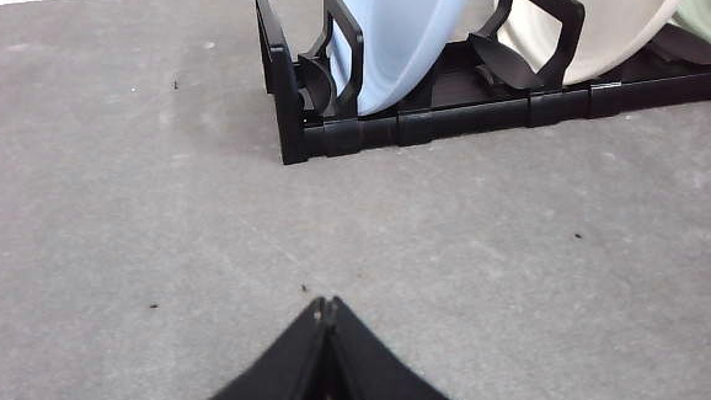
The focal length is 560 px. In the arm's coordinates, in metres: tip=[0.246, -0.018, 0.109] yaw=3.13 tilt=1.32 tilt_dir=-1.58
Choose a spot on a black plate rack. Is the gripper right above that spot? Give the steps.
Black plate rack: pixel (480, 88)
Where the gripper would land: below the image
Offset right in the image ≈ 0.113 m
Offset up in the image ≈ 0.311 m
Image right, in the arm's axes = (cos(yaw), sin(yaw)) = (cos(3.13), sin(3.13)) = (-1.000, 0.012)
Image up, in the arm's axes = (-sin(yaw), cos(yaw)) = (-0.012, -1.000)
Move = offset right · image right + offset up · image up = 0.113 · (-1.000, 0.012) + 0.311 · (-0.012, -1.000) = (-0.117, -0.310) m
New position = tip + move = (0.246, -0.018) + (-0.117, -0.310) = (0.129, -0.328) m
Length of the move = √((-0.117)² + (-0.310)²) = 0.331 m
Lined up (within 0.02 m)? 0.331 ≥ 0.02, so no
